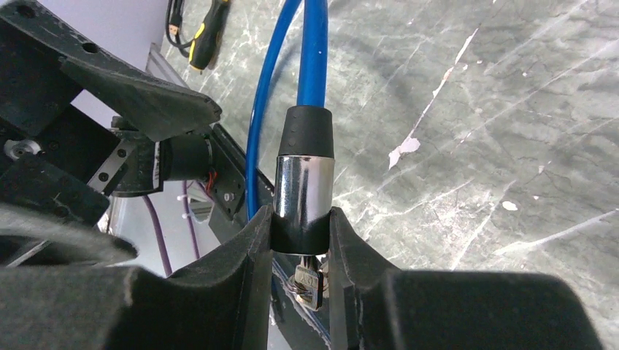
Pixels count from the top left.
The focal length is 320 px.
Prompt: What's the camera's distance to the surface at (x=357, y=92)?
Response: 27.7cm

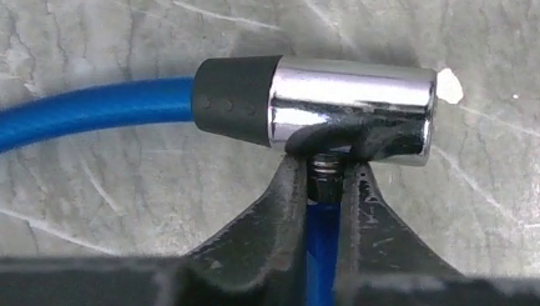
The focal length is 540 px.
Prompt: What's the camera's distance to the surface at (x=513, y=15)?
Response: 13.7cm

